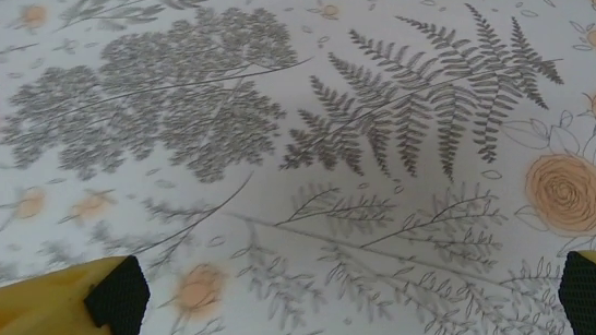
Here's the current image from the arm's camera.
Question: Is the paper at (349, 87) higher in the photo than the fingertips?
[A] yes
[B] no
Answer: A

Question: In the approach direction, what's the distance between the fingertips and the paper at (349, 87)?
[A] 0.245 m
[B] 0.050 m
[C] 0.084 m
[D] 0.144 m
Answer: D

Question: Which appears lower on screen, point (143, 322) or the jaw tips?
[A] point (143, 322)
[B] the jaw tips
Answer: A

